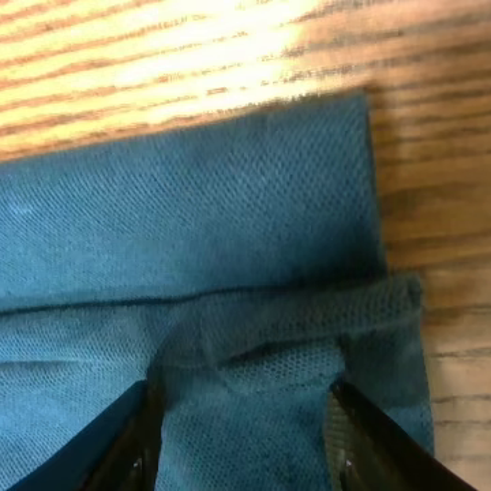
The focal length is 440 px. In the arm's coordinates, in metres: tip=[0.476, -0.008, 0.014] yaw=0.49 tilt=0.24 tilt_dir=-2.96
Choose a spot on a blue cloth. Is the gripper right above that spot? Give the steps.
Blue cloth: at (173, 250)
Going straight down, the gripper lands at: (246, 391)
Gap right in the picture ≈ -0.018 m
Gap up in the picture ≈ 0.030 m
Picture right, in the arm's axes = (cos(yaw), sin(yaw)) = (cos(0.49), sin(0.49)) = (0.882, 0.471)
Picture up, in the arm's axes = (-sin(yaw), cos(yaw)) = (-0.471, 0.882)
Move = gap right × picture right + gap up × picture up = -0.018 × (0.882, 0.471) + 0.030 × (-0.471, 0.882) = (-0.030, 0.018) m
New position = tip + move = (0.476, -0.008) + (-0.030, 0.018) = (0.446, 0.010) m
Length of the move = √((-0.030)² + 0.018²) = 0.035 m
Lined up (within 0.02 m)? 0.035 ≥ 0.02, so no
